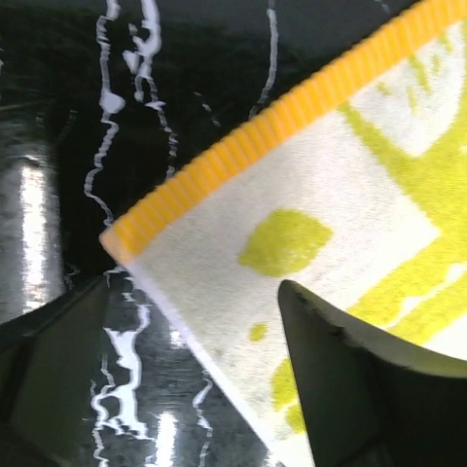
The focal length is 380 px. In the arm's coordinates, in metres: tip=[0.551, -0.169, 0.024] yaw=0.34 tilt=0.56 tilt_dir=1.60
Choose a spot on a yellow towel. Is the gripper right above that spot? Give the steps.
Yellow towel: at (342, 195)
Going straight down, the gripper lands at: (189, 278)
Gap right in the image ≈ 0.063 m
Gap up in the image ≈ 0.033 m
Image right, in the arm's axes = (cos(yaw), sin(yaw)) = (cos(0.34), sin(0.34)) = (0.943, 0.333)
Image up, in the arm's axes = (-sin(yaw), cos(yaw)) = (-0.333, 0.943)
Move = gap right × image right + gap up × image up = 0.063 × (0.943, 0.333) + 0.033 × (-0.333, 0.943) = (0.048, 0.052) m
Goal = tip + move = (0.551, -0.169) + (0.048, 0.052) = (0.599, -0.117) m
Length of the move = √(0.048² + 0.052²) = 0.071 m
Lined up (within 0.02 m)? 0.071 ≥ 0.02, so no
